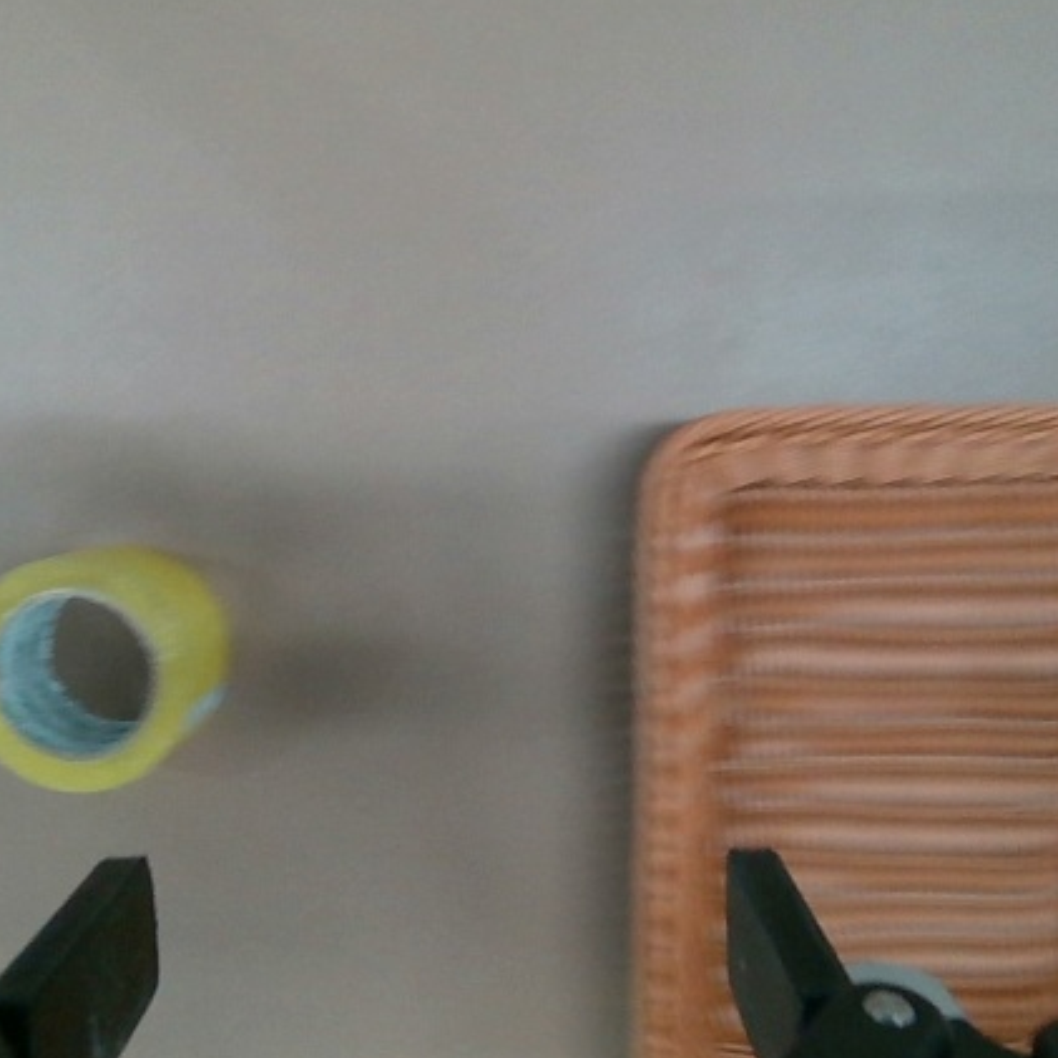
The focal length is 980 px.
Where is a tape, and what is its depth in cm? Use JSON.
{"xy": [28, 719], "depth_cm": 45.1}
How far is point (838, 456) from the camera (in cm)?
41.9
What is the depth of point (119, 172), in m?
0.452
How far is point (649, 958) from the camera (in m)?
0.414
